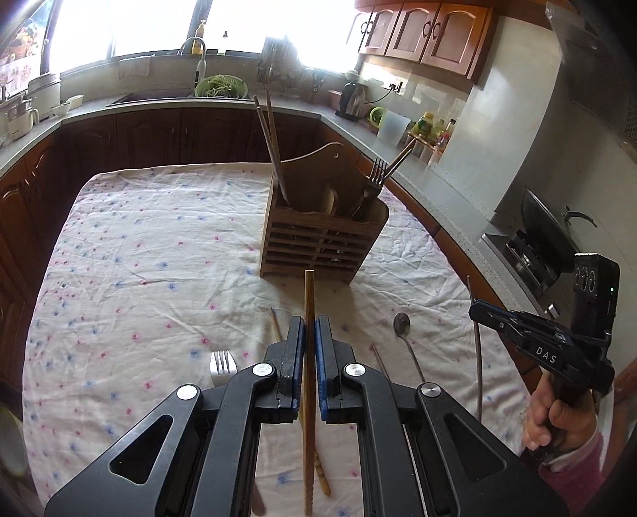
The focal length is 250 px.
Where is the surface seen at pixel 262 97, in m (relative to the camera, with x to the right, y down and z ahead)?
(-0.256, -0.953, 1.188)

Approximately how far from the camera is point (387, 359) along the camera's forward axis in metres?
0.296

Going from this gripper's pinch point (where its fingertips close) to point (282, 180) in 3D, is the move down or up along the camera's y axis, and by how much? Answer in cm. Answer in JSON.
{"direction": "up", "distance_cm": 12.5}

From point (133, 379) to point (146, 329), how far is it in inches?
2.52

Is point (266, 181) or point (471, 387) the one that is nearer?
point (471, 387)

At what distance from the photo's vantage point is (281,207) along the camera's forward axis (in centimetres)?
27.1

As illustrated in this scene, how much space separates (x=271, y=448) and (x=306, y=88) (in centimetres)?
174.7

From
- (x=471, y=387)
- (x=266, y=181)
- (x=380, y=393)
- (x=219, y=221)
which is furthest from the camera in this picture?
(x=266, y=181)

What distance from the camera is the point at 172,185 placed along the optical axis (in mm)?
442

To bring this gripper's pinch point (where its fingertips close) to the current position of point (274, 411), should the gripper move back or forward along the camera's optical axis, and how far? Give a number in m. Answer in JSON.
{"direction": "back", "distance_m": 0.068}

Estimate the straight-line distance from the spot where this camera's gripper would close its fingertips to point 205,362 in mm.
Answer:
169

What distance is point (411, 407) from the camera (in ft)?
0.191

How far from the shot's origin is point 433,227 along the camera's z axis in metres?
0.616

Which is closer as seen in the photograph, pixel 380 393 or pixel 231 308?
pixel 380 393

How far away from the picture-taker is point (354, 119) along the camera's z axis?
4.073 feet

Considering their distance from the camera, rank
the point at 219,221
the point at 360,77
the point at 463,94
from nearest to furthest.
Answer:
the point at 219,221, the point at 463,94, the point at 360,77

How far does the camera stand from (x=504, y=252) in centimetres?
51.8

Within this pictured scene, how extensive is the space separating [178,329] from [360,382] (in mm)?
249

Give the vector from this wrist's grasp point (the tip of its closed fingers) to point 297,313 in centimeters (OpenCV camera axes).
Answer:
(-1.1, 3.4, 18.6)

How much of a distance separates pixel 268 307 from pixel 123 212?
32.9 cm

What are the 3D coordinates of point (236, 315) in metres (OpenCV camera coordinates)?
(-0.086, 0.066, 0.288)

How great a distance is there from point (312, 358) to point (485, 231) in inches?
29.62

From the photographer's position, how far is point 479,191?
729 mm

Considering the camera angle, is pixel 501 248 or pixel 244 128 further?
pixel 244 128

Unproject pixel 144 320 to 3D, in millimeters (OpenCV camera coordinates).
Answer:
(-194, 71, 242)

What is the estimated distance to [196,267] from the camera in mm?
322

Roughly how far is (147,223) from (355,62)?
2.061 meters
